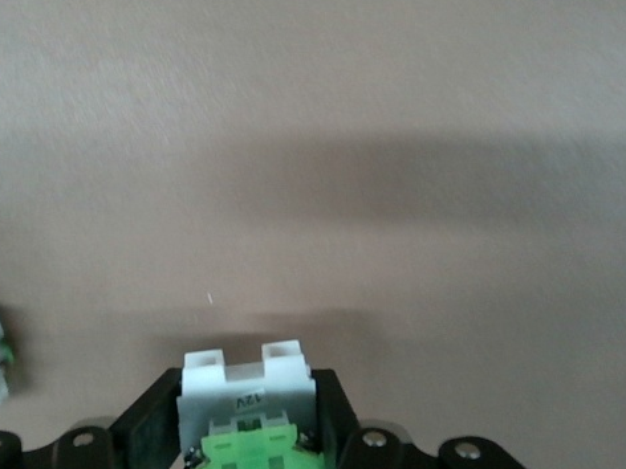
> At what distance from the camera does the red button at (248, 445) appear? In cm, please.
13.0 centimetres from the camera.
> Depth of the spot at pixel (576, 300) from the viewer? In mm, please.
I'd say 192 millimetres.
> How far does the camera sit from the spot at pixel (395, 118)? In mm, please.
176 millimetres, roughly.
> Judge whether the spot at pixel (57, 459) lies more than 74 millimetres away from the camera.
yes
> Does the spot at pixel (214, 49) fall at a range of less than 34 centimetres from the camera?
yes
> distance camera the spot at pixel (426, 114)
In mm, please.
Looks like 177 millimetres.
